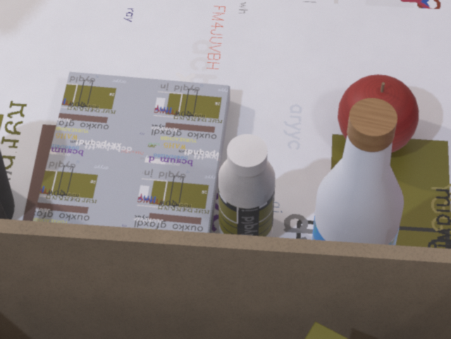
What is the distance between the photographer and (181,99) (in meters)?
1.019

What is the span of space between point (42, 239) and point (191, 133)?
0.844 feet

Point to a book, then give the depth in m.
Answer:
(135, 153), 0.987 m

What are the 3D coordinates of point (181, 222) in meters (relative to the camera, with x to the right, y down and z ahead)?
(-0.035, 0.042, 0.947)

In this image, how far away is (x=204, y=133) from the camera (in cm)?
99.8

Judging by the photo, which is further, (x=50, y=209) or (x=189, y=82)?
(x=189, y=82)

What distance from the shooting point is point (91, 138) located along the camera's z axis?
39.22 inches

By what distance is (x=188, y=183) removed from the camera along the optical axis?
3.180ft

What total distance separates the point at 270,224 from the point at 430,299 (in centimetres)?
18.6

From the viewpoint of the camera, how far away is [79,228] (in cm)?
76.9

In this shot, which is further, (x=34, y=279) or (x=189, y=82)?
(x=189, y=82)

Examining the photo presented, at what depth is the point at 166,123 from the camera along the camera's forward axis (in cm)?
100.4

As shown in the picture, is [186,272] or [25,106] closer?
[186,272]

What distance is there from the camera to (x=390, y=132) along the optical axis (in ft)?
2.420

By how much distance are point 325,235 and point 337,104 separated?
24.4 centimetres

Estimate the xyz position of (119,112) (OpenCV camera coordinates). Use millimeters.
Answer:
(-90, -48, 1011)

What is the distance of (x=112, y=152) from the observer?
98.8 centimetres

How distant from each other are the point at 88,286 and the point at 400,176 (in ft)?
1.021
